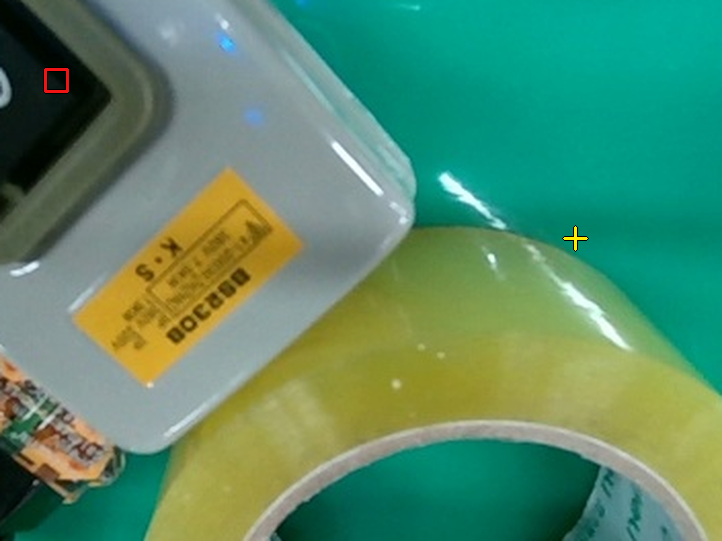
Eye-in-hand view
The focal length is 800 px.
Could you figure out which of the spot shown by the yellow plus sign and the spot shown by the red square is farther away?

The spot shown by the yellow plus sign lies farther out.

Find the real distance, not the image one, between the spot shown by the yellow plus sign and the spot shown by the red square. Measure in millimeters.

Somewhere around 102mm.

